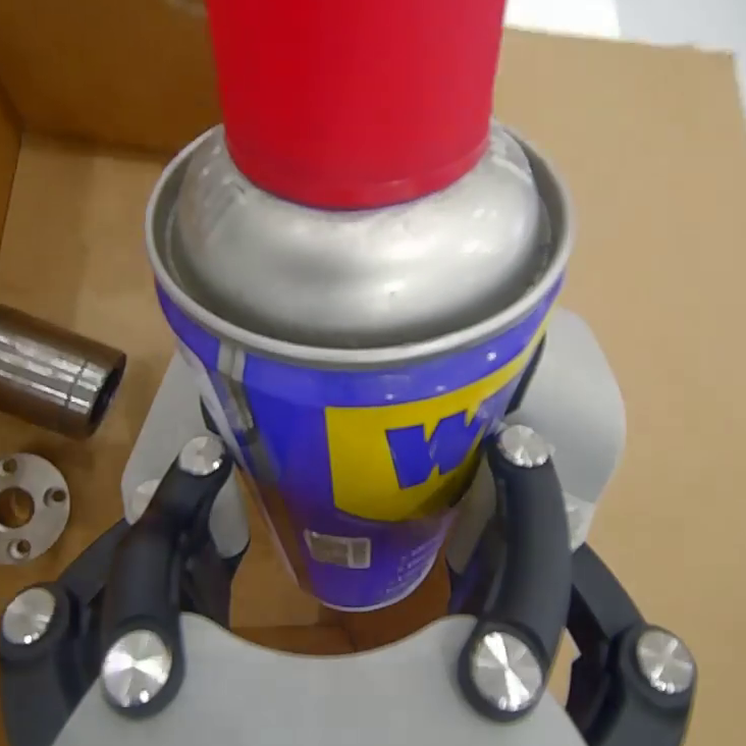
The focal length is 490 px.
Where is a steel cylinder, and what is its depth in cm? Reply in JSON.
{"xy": [32, 371], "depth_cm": 23.2}
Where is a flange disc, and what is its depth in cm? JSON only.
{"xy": [9, 505], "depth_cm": 25.8}
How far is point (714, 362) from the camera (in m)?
0.183
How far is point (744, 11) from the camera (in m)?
1.687
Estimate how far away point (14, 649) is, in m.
0.071
